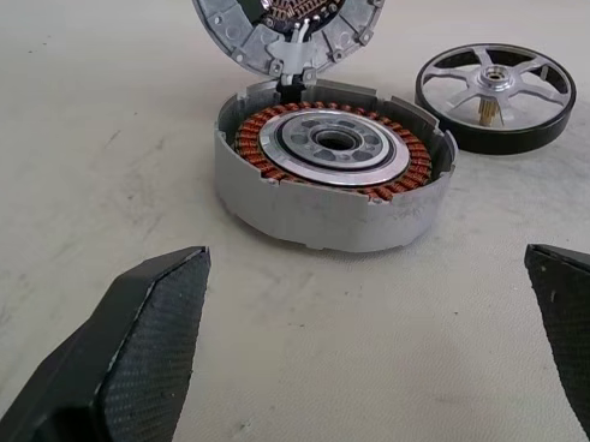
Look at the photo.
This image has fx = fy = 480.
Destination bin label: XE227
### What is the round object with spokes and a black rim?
It looks like the rotor of an electric motor.

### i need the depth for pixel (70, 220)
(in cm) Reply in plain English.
Its depth is about 17.4 cm.

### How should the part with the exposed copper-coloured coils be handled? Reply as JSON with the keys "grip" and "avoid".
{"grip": "hold it by the outer grey wall", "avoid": "pressing on or scraping the coils"}

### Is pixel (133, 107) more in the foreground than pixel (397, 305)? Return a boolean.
False

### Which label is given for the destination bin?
The destination bin's label is XE227.

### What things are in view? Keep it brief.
Motor stator in a housing, hinged-open cover, spoked rotor wheel, black gripper fingers, pale tabletop

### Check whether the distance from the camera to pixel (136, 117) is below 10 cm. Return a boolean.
False

